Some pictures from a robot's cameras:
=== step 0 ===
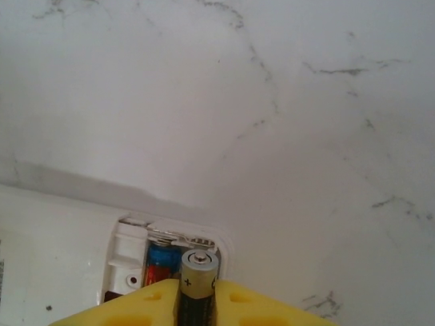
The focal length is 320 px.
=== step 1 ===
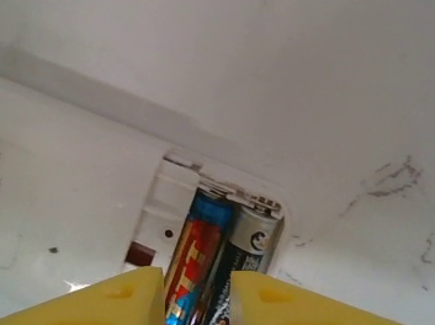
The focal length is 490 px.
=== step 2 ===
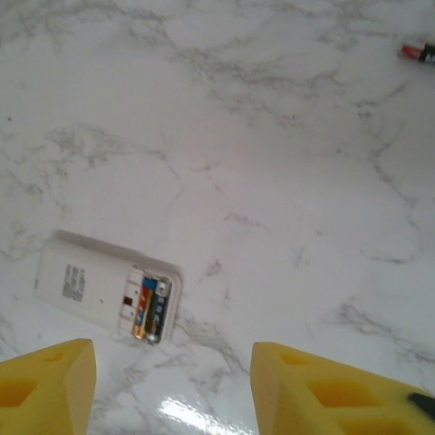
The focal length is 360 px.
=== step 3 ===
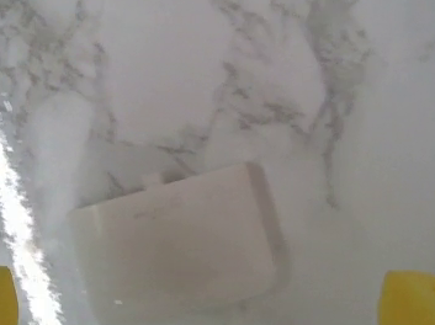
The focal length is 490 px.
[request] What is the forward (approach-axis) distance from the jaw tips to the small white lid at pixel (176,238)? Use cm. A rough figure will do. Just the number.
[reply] 4
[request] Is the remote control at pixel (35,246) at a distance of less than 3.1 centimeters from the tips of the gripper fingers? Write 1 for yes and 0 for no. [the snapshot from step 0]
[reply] 0
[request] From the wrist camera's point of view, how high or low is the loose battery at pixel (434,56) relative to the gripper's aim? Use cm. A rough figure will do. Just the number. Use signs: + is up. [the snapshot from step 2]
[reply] 7
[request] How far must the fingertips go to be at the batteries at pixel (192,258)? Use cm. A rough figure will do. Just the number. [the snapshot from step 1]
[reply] 2
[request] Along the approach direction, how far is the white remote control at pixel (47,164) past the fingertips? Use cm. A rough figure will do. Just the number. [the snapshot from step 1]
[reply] 3
